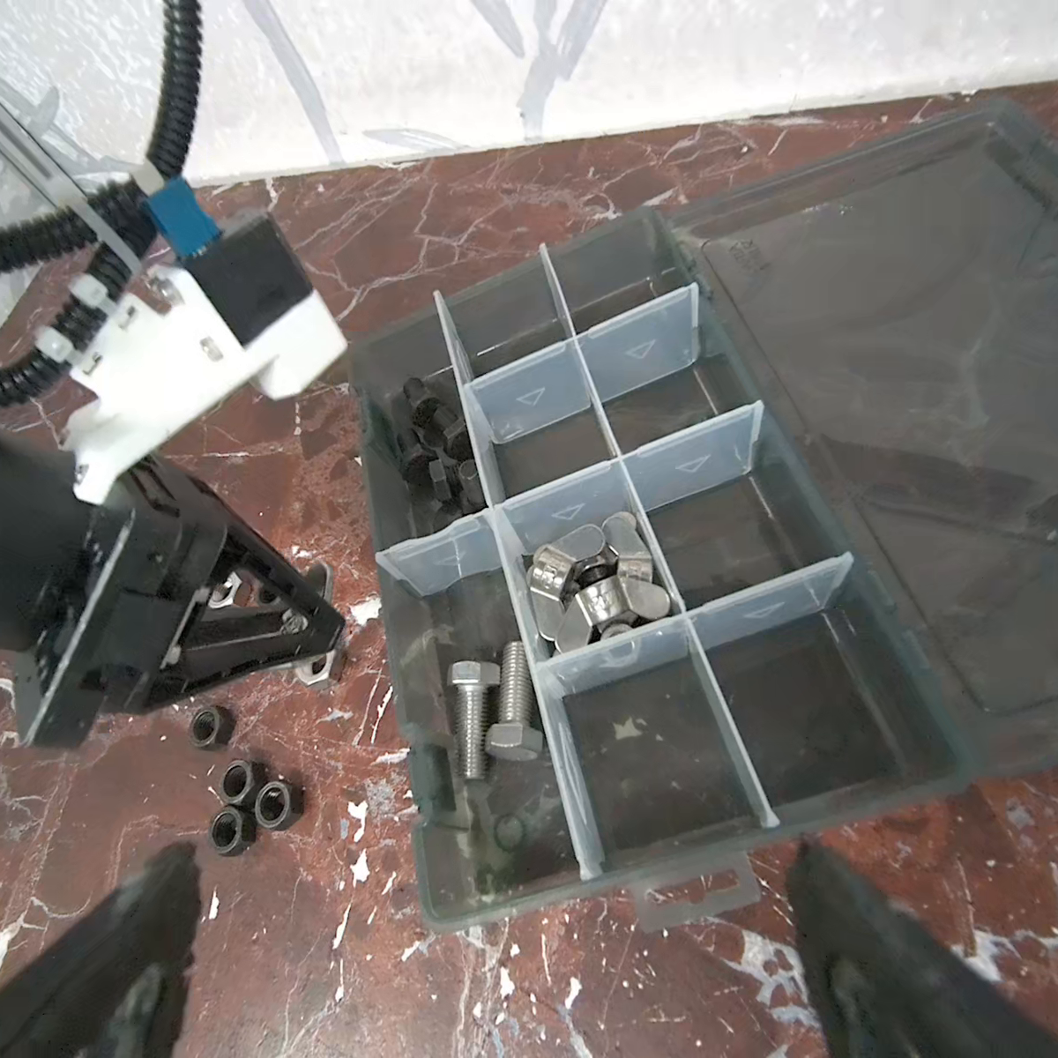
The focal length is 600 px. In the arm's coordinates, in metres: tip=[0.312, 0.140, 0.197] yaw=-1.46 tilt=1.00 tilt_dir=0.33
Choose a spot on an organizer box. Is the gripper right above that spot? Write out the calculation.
Organizer box: pixel (487, 881)
Going straight down, the gripper lands at: (610, 873)
Offset right in the image ≈ -0.062 m
Offset up in the image ≈ -0.002 m
Image right, in the arm's axes = (cos(yaw), sin(yaw)) = (cos(-1.46), sin(-1.46)) = (0.111, -0.994)
Image up, in the arm's axes = (-sin(yaw), cos(yaw)) = (0.994, 0.111)
Move = offset right × image right + offset up × image up = -0.062 × (0.111, -0.994) + (-0.002) × (0.994, 0.111) = (-0.009, 0.061) m
Goal = tip + move = (0.312, 0.140) + (-0.009, 0.061) = (0.303, 0.201) m
Length of the move = √((-0.009)² + 0.061²) = 0.062 m
Lined up (within 0.02 m)? 0.062 ≥ 0.02, so no
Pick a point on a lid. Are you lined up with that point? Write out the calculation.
Lid: pixel (1037, 412)
Going straight down, the gripper lands at: (610, 873)
Offset right in the image ≈ 0.209 m
Offset up in the image ≈ 0.174 m
Image right, in the arm's axes = (cos(yaw), sin(yaw)) = (cos(-1.46), sin(-1.46)) = (0.111, -0.994)
Image up, in the arm's axes = (-sin(yaw), cos(yaw)) = (0.994, 0.111)
Move = offset right × image right + offset up × image up = 0.209 × (0.111, -0.994) + 0.174 × (0.994, 0.111) = (0.196, -0.188) m
Goal = tip + move = (0.312, 0.140) + (0.196, -0.188) = (0.508, -0.048) m
Length of the move = √(0.196² + (-0.188)²) = 0.272 m
Lined up (within 0.02 m)? 0.272 ≥ 0.02, so no
